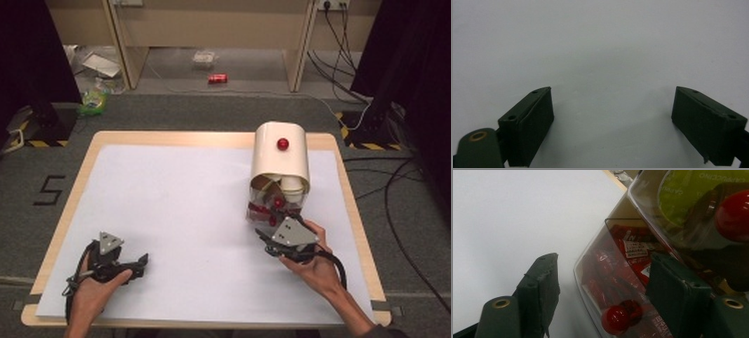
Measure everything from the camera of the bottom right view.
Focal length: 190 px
how far away is the point at (659,186) from the camera in this shot
Answer in mm.
around 111 mm
how far away is the green-lidded capsule at pixel (708,178) from the camera in this shot
Answer in mm.
around 100 mm
how far away is the point at (614,196) from the camera in this shot
Answer in mm.
around 387 mm
how far away is the point at (572,254) from the camera in this shot
Answer in mm.
around 219 mm
how far away is the point at (532,201) from the camera in this shot
Answer in mm.
around 245 mm
how far away is the point at (605,326) from the camera in this shot
Answer in mm.
around 115 mm
the point at (723,242) or the point at (584,211) nearer to camera
the point at (723,242)
